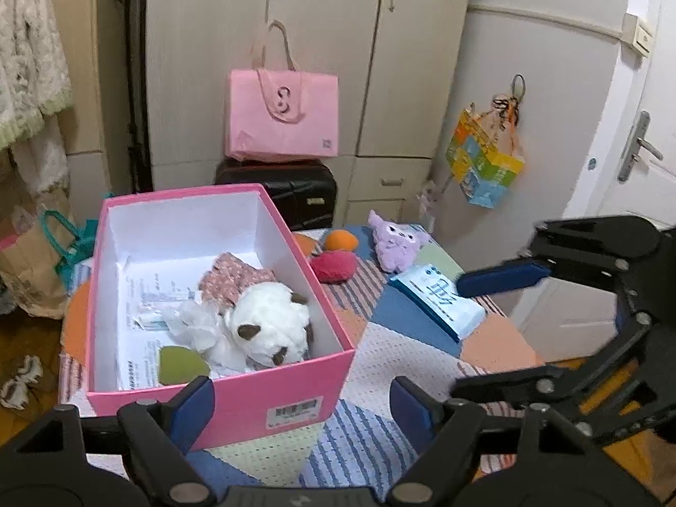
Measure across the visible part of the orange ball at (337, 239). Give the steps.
Real span ~ 4.9 cm
Edge pixels: (325, 239), (358, 241)
Apparent span = sqrt((358 - 325)**2 + (241 - 239)**2) = 33 px
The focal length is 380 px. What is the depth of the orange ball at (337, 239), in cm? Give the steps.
Depth = focal length * real span / apparent span = 380 * 4.9 / 33 = 56.4 cm
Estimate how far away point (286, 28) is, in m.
0.90
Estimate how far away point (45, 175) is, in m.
0.97
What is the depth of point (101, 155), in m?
1.10
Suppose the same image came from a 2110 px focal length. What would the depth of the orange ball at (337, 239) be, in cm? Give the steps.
Depth = focal length * real span / apparent span = 2110 * 4.9 / 33 = 313.3 cm
